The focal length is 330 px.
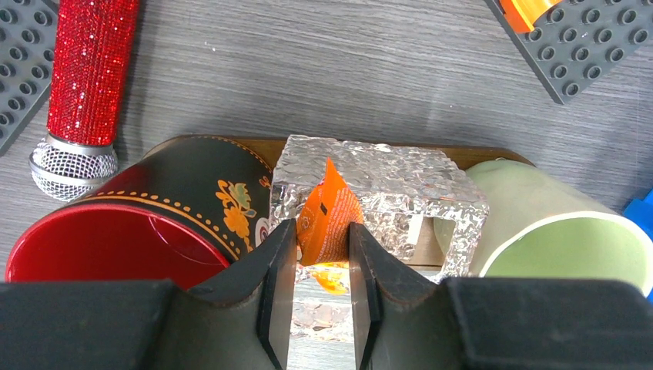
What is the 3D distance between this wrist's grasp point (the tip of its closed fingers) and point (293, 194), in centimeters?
1.9

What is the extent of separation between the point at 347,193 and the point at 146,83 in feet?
0.618

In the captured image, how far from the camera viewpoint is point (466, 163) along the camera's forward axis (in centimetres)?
23.3

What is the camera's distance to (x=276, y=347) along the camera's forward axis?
92 millimetres

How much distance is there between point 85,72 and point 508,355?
0.828 ft

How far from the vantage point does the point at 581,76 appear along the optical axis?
22.7 centimetres

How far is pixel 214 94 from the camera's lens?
242 millimetres

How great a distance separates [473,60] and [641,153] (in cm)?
15.5

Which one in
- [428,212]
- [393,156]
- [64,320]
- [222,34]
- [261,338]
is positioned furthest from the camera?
[222,34]

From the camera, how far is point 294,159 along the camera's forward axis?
0.603 feet

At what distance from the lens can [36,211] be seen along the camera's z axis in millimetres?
279

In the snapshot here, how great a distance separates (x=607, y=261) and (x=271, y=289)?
0.628 ft

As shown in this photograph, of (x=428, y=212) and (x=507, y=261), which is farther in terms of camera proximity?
(x=507, y=261)

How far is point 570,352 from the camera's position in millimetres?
30

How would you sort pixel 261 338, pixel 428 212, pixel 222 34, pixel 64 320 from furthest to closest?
pixel 222 34
pixel 428 212
pixel 261 338
pixel 64 320

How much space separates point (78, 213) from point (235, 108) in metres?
0.134

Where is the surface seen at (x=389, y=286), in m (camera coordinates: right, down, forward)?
(0.014, 0.022, 0.074)

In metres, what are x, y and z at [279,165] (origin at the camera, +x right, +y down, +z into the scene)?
(-0.024, -0.010, 0.172)

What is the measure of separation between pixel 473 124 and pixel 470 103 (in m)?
0.016

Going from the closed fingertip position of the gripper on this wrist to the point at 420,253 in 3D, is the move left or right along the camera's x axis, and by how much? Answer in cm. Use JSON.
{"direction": "right", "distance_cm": 5.2}

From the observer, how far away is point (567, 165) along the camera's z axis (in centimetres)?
25.9

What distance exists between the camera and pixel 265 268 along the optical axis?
3.48 inches

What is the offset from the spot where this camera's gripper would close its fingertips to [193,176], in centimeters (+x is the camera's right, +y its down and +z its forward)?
(-6.0, -2.2, 0.9)

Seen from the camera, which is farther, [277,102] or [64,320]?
[277,102]

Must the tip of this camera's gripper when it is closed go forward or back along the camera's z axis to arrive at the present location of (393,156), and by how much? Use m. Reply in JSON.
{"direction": "forward", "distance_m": 0.055}

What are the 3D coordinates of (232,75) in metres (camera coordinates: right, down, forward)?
(-0.067, -0.079, 0.237)

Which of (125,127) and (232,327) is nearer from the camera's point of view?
(232,327)
